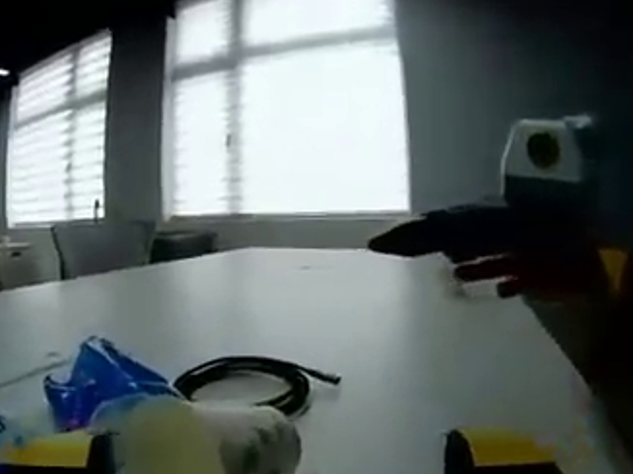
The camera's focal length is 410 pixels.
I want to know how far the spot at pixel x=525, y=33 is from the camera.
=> That's 201 centimetres.
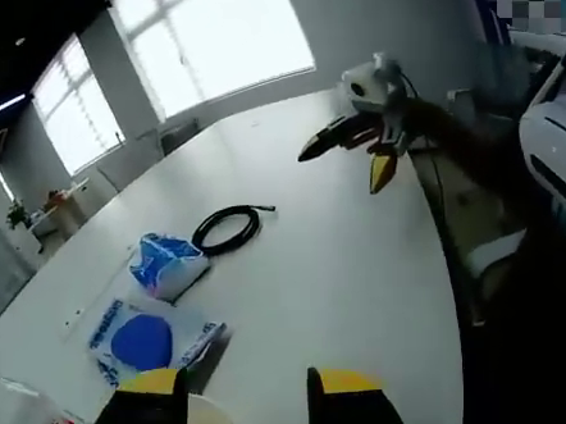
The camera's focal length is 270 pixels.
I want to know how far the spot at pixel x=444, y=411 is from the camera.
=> That's 14 centimetres.
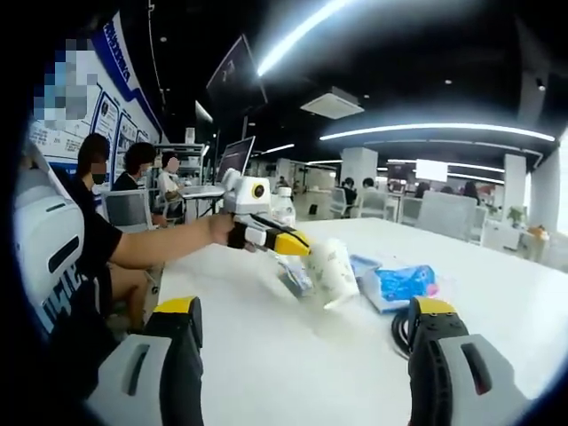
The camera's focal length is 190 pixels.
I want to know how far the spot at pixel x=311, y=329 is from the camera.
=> That's 24 centimetres.
